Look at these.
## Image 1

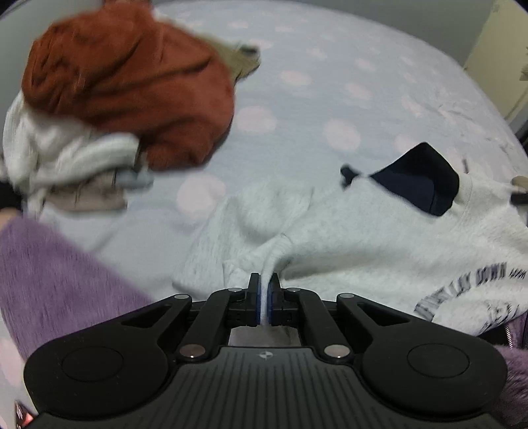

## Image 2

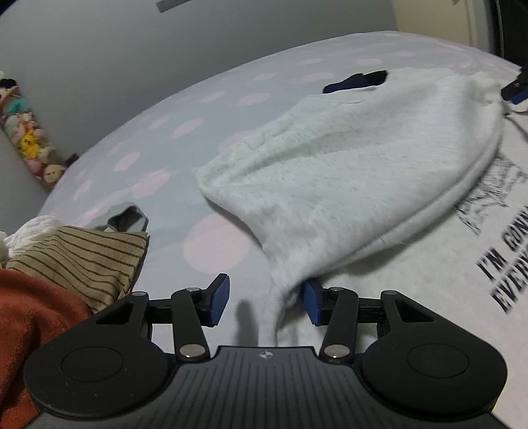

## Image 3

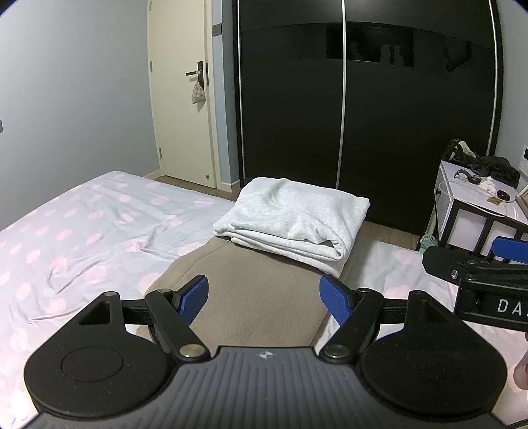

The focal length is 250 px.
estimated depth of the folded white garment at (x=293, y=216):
44.7 centimeters.
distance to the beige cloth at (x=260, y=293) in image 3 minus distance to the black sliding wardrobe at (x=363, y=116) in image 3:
-78.3 centimeters.
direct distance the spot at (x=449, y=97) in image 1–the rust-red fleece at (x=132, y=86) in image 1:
85.0 centimeters.
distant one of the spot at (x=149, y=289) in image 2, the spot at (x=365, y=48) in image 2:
The spot at (x=365, y=48) in image 2.
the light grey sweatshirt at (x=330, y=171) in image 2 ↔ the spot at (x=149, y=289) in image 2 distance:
17.8 centimeters.
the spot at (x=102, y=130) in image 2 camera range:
127.1 centimeters.
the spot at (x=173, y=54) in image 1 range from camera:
28.0 centimeters.
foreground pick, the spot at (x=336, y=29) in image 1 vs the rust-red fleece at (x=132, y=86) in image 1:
The rust-red fleece at (x=132, y=86) in image 1.
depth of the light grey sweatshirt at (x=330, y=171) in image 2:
18.1 centimeters.
